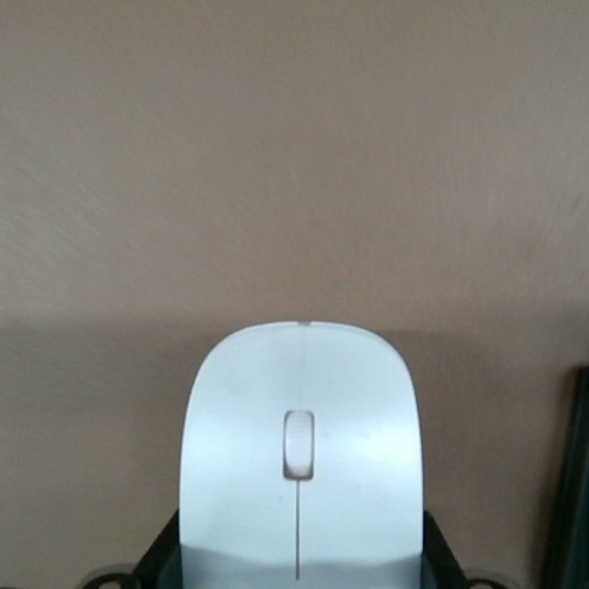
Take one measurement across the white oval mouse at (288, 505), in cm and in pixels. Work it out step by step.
Actual span ~ 6.0 cm
Opposite edges: (181, 505), (422, 505)
Span in pixels = 422 - 181 = 241 px
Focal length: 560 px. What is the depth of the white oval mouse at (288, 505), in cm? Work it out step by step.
Distance = focal length * actual span / span in pixels = 560 * 6.0 / 241 = 13.9 cm
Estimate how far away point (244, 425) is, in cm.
13.8
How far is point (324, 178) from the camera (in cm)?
16.4
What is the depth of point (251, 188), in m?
0.17
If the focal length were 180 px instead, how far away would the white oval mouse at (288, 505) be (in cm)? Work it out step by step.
Distance = focal length * actual span / span in pixels = 180 * 6.0 / 241 = 4.5 cm
